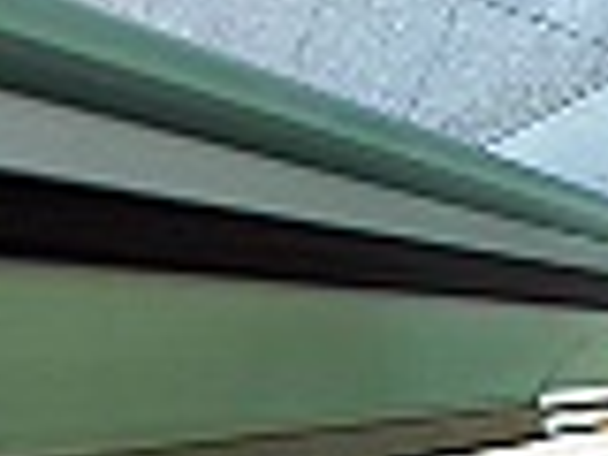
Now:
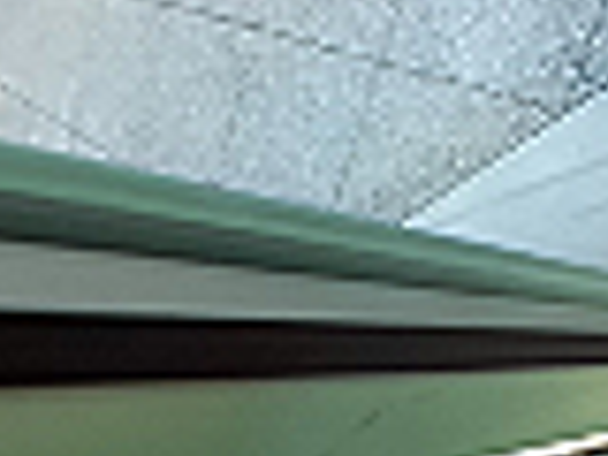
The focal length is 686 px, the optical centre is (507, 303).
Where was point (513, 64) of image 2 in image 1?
[597, 7]
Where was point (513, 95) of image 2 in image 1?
[595, 39]
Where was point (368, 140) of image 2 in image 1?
[442, 71]
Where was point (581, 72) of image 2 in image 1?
out of view
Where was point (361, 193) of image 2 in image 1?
[433, 123]
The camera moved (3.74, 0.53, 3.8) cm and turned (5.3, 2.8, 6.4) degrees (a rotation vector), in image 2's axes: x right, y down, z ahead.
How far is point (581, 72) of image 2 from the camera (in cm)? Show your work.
Same point in image 1: out of view, so can't triangulate
Estimated depth ≈ 103.6 cm
